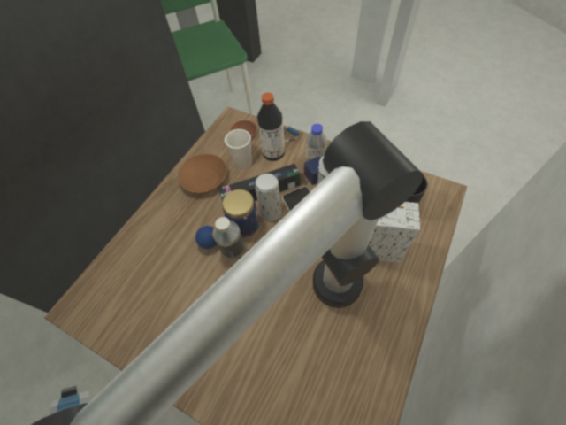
| camera-to-jar at x=241, y=211 distance | 73.7 cm. |
| the bowl at x=202, y=173 range from camera | 93.2 cm. |
| the spot at pixel x=493, y=398 vs the spot at pixel x=143, y=267 farther | The spot at pixel x=143, y=267. |
